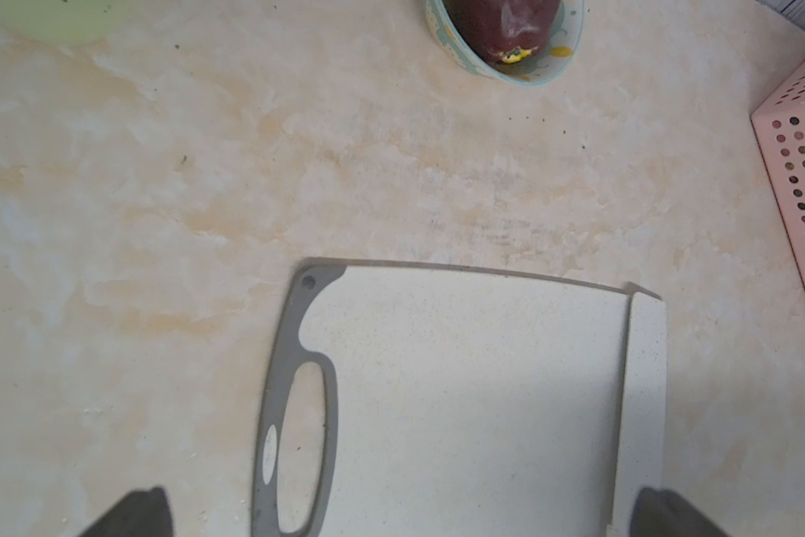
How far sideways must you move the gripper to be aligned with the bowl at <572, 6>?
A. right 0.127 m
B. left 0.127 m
A
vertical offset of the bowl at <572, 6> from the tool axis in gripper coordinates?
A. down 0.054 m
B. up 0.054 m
B
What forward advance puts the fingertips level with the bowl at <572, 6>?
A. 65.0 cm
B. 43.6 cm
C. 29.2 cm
C
